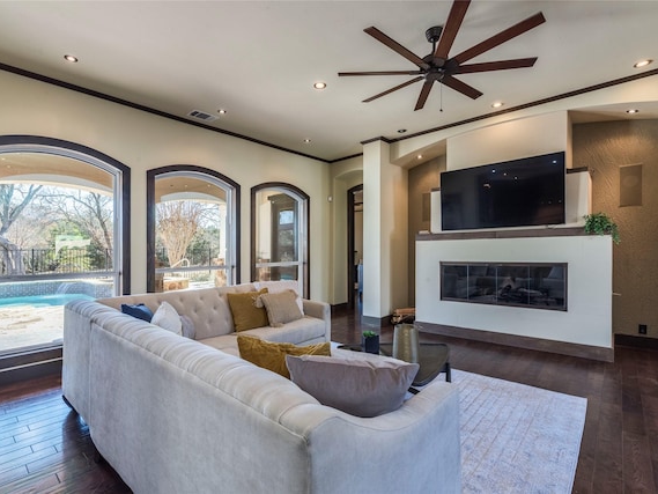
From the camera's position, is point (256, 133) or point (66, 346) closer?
point (66, 346)

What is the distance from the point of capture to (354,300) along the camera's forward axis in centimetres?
776

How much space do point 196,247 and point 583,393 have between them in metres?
4.84

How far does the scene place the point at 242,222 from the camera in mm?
5496

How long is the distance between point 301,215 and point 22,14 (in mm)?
4552

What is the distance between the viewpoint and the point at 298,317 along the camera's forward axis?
12.4ft

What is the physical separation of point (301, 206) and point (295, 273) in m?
1.29

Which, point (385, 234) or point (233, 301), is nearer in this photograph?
point (233, 301)

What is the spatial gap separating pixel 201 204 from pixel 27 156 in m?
2.05

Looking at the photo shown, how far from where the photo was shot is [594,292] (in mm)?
4005

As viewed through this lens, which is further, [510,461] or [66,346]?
[66,346]

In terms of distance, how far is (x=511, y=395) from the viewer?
3.02m

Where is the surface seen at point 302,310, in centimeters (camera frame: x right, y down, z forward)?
(-31, 73, 398)

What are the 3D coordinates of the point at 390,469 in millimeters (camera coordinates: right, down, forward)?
(189, 685, 1071)

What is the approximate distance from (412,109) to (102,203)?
13.3 ft

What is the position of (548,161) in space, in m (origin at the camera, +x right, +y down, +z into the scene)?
(2.70, -1.05, 4.29)

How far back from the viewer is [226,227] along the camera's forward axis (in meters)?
5.46

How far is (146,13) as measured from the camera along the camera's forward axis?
8.62 feet

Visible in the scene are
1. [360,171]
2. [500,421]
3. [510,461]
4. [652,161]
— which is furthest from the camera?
[360,171]

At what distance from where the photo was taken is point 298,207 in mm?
6640

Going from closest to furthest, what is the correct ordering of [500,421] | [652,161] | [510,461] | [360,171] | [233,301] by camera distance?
[510,461] → [500,421] → [233,301] → [652,161] → [360,171]

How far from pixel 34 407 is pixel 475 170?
550cm

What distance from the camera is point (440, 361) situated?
2654 millimetres
